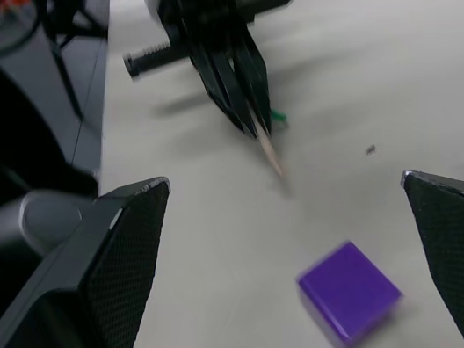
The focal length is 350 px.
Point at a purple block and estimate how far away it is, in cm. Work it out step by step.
Position in the image: (346, 294)
Opposite edges: (318, 263), (373, 326)
Span in the image = √((373 − 318)² + (326 − 263)²) = 84 px
True span ≈ 3.1 cm
Depth = focal length × true span / span in the image = 350 × 3.1 / 84 = 12.9 cm
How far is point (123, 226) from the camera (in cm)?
7.0
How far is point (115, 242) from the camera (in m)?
0.066
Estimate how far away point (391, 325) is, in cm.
14.1
